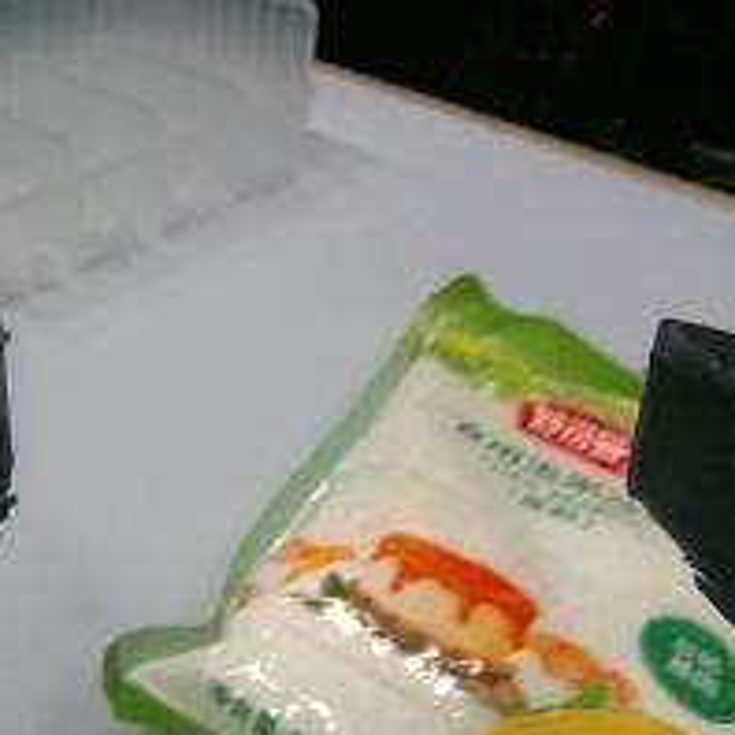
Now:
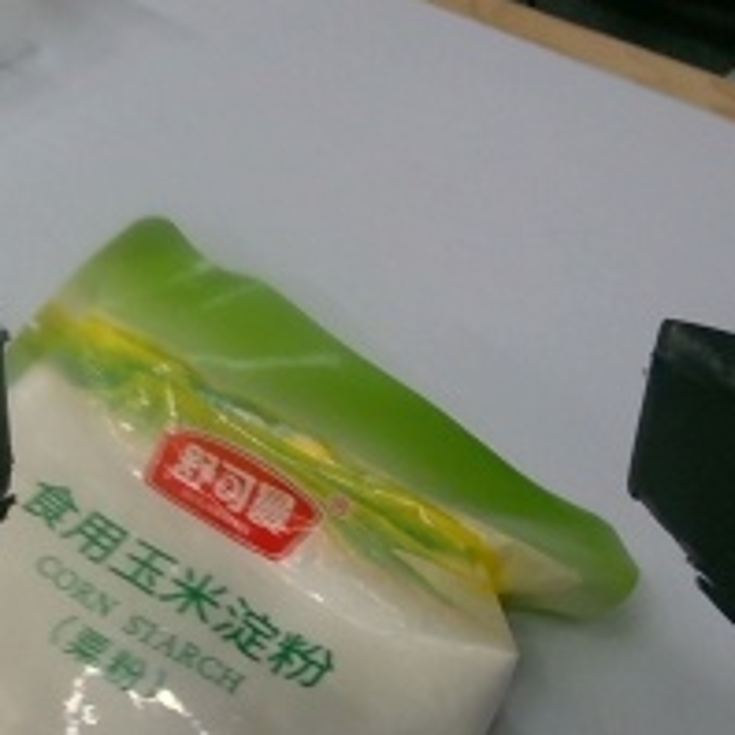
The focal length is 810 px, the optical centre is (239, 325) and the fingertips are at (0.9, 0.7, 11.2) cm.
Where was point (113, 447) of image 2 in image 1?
[489, 406]
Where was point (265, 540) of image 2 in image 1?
[607, 464]
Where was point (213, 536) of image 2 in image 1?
[574, 460]
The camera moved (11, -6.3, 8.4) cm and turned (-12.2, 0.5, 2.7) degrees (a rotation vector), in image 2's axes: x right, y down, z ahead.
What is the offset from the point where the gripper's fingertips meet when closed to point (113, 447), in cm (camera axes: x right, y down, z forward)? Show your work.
Same point in image 1: (489, 406)
Lens distortion: small
Without the rotation = (489, 406) rotated by (12.2, -0.5, -2.7) degrees = (481, 221)
Parallax in x = 481 - 113 = 368 px
Pixels from centre = 481 - 239 = 242 px
Depth = (focal length × move right - pixels from centre × move ahead) / parallax = (810 × 11 - 242 × 8.4) / 368 = (8910 - 2032.8) / 368 = 6877.2 / 368 = 18.7 cm
Right of the camera = (x - centre x) × depth / focal length = (113 - 239) × 18.7 / 810 = -2.9 cm
Down from the camera = (y - centre y) × depth / focal length = (447 - 325) × 18.7 / 810 = 2.8 cm
From the fingertips = (right, down, depth) - fingertips = (-2.9, 2.8, 18.7) - (0.9, 0.7, 11.2) = (-3.8, 2.1, 7.5) cm
If I closed now, would that point be between the fingertips? no
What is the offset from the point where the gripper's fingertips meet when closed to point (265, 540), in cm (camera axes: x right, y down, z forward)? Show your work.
Same point in image 1: (607, 464)
Lens distortion: small
Without the rotation = (607, 464) rotated by (12.2, -0.5, -2.7) degrees = (596, 273)
Parallax in x = 596 - 265 = 331 px
Pixels from centre = 596 - 239 = 357 px
Depth = (focal length × move right - pixels from centre × move ahead) / parallax = (810 × 11 - 357 × 8.4) / 331 = (8910 - 2998.8) / 331 = 5911.2 / 331 = 17.9 cm
Right of the camera = (x - centre x) × depth / focal length = (265 - 239) × 17.9 / 810 = 0.6 cm
Down from the camera = (y - centre y) × depth / focal length = (540 - 325) × 17.9 / 810 = 4.8 cm
From the fingertips = (right, down, depth) - fingertips = (0.6, 4.8, 17.9) - (0.9, 0.7, 11.2) = (-0.3, 4.1, 6.7) cm
If I closed now, would that point be between the fingertips? no
